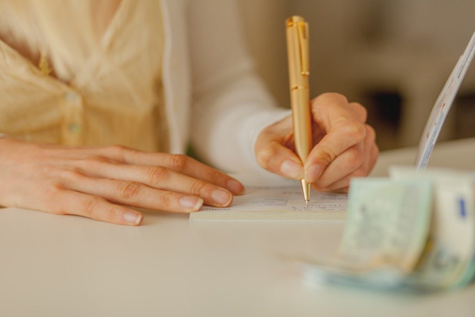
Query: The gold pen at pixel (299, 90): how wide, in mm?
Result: 13 millimetres
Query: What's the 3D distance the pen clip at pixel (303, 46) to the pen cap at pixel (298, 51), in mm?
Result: 5 millimetres
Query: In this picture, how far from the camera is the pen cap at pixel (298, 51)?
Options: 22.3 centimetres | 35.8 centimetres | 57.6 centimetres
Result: 57.6 centimetres
